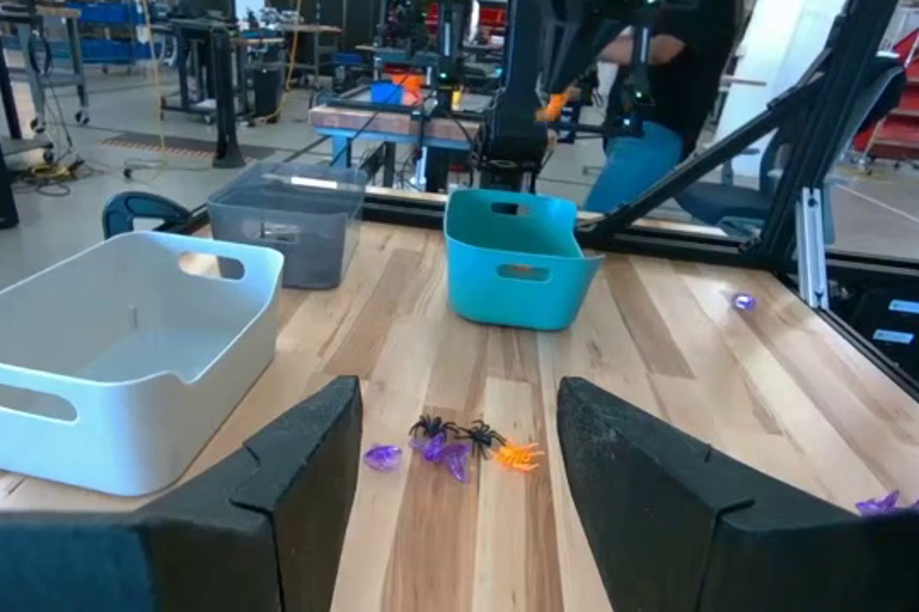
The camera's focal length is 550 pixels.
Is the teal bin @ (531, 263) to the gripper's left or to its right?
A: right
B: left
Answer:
A
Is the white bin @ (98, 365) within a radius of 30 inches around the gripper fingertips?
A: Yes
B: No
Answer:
A
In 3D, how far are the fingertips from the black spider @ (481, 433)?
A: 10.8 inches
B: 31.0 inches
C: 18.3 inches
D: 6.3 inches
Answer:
A
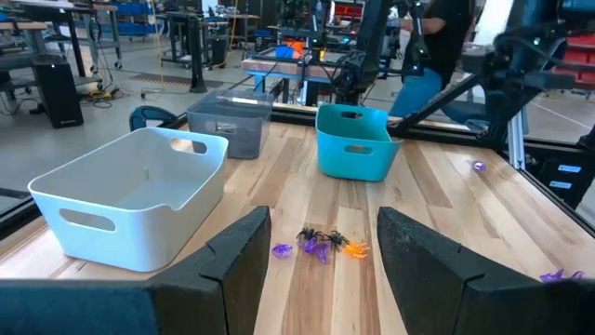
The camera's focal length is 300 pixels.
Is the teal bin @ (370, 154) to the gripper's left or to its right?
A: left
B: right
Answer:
B
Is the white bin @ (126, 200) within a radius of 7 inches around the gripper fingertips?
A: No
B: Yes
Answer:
A
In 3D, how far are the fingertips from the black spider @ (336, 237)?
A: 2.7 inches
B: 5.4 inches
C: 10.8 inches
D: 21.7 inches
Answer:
C
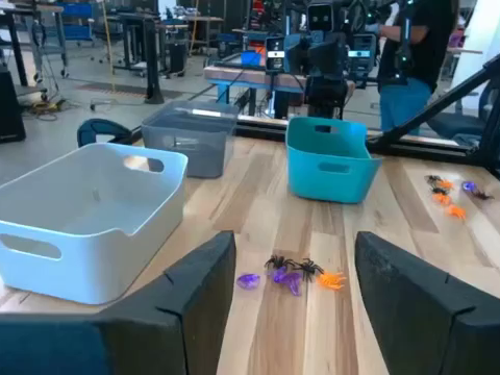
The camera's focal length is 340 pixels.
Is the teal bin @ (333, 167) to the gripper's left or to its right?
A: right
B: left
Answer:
A
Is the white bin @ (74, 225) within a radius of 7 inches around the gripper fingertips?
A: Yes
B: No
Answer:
B
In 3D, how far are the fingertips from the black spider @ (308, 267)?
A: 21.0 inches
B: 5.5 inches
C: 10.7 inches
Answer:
C
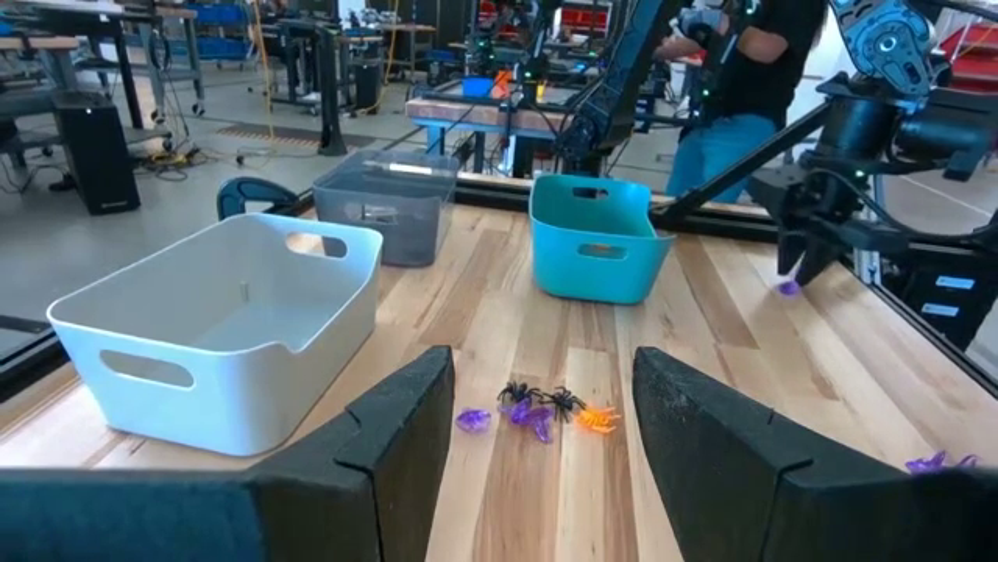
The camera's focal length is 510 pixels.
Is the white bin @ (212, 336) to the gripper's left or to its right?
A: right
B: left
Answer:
B
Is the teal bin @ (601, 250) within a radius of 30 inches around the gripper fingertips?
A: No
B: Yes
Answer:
B
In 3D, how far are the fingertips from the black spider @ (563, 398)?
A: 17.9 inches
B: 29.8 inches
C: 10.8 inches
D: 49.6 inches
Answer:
C
